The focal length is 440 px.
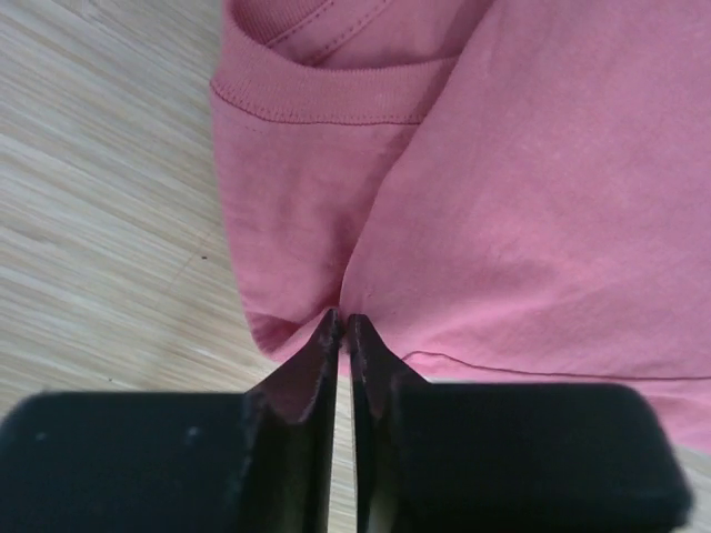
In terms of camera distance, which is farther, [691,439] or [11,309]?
[691,439]

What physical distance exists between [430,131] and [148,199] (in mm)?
100

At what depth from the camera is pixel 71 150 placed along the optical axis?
142 mm

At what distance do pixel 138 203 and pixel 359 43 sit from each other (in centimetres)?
9.4

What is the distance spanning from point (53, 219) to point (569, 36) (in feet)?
0.591

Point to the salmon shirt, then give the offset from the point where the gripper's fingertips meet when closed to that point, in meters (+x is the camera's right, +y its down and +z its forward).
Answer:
(523, 200), offset (0.059, -0.041, -0.003)

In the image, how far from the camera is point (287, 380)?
0.290ft

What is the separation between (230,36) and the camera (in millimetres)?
117

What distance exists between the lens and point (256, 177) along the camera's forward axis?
0.143 metres

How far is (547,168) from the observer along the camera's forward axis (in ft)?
0.458

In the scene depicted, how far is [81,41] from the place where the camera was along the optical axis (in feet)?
0.399

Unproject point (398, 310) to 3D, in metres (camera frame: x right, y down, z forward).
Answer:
(0.016, 0.016, 0.166)

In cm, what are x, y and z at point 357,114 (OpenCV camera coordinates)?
(0.0, -4.6, 13.1)

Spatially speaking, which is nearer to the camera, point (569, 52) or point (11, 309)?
point (569, 52)

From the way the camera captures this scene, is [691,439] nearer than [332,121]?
No

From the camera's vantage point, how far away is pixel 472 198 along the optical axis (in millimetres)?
145

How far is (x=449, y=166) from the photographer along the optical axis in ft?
0.452

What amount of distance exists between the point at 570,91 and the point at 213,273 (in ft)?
0.458
